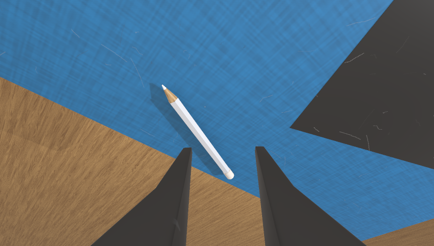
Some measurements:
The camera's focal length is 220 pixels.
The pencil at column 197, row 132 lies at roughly 19.2 centimeters from the camera.
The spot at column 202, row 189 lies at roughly 140.3 centimeters from the camera.
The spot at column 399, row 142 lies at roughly 21.9 centimeters from the camera.
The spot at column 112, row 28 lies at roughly 14.0 centimeters from the camera.
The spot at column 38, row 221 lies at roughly 164.4 centimeters from the camera.
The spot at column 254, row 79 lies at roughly 16.7 centimeters from the camera.
